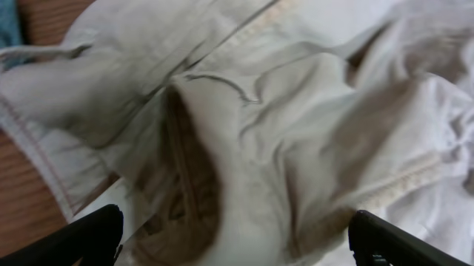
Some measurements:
If the camera pans left, will the white printed care label at pixel x=122, y=195 drift toward the middle of the frame? Answer in JSON.
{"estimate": "yes"}

If I pad the canvas so the white printed care label at pixel x=122, y=195 ends up centred, which side needs the extra padding, left or right? Answer in JSON.
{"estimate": "left"}

